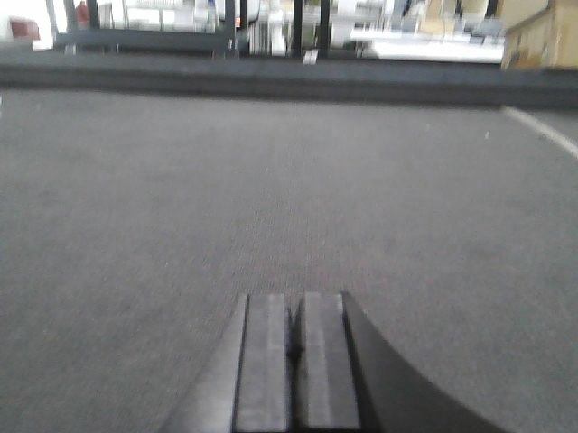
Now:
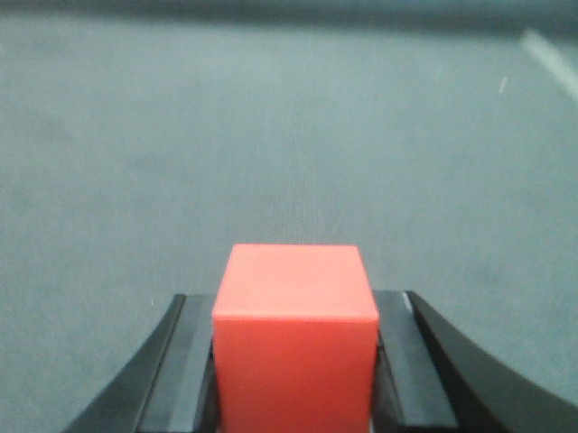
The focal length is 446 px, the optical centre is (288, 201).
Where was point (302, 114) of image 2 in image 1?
[306, 150]
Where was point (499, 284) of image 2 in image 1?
[496, 258]
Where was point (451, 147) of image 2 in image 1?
[442, 171]
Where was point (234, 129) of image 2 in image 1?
[244, 158]
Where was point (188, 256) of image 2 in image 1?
[200, 236]
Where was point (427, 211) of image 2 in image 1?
[424, 210]
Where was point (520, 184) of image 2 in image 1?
[509, 194]
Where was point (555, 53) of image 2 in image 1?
[533, 116]
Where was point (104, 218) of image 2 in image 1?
[123, 211]
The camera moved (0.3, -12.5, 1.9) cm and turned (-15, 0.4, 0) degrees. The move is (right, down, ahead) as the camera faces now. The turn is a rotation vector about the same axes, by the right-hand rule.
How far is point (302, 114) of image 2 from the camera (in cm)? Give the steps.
Same point in image 1: (306, 150)
Lens distortion: small
Corrected for the turn = (306, 150) rotated by (15, -0.4, 0) degrees = (304, 25)
Shift in y = 25 − 114 = -89 px
Pixels from centre = 25 − 201 = -176 px
Depth = (focal length × move down − pixels from centre × move ahead) ÷ shift = (446 × (-12.5) − (-176) × 1.9) ÷ (-89) = (-5575 − (-334.4)) ÷ (-89) = -5240.6 ÷ (-89) = 58.9 cm
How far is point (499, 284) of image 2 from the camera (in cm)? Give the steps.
Same point in image 1: (496, 258)
Lens distortion: small
Corrected for the turn = (496, 258) rotated by (15, -0.4, 0) degrees = (492, 141)
Shift in y = 141 − 284 = -143 px
Pixels from centre = 141 − 201 = -60 px
Depth = (focal length × move down − pixels from centre × move ahead) ÷ shift = (446 × (-12.5) − (-60) × 1.9) ÷ (-143) = (-5575 − (-114)) ÷ (-143) = -5461 ÷ (-143) = 38.2 cm
